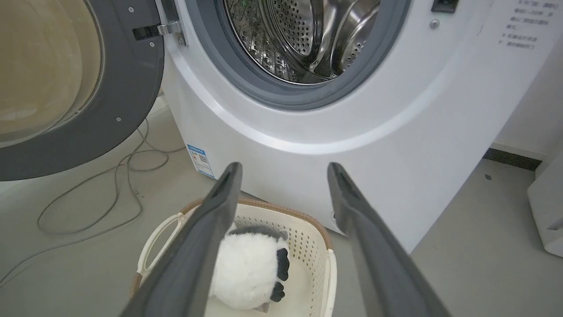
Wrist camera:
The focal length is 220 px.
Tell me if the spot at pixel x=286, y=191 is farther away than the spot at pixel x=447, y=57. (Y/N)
Y.
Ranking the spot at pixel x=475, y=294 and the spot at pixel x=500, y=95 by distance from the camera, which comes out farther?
The spot at pixel x=475, y=294.
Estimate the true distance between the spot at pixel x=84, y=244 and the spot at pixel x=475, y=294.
92.0cm.
